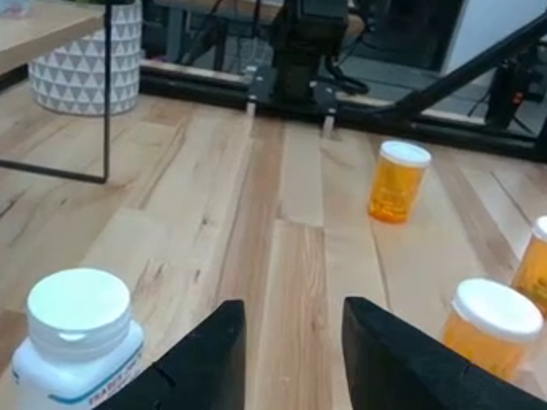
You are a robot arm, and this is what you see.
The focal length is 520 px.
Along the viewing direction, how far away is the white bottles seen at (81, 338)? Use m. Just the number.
0.186

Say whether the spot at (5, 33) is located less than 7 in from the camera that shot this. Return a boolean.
false

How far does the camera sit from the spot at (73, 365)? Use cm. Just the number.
18.9

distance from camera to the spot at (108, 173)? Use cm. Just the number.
49.1

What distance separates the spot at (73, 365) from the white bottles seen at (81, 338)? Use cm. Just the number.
1.3

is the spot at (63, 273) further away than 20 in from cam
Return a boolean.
false

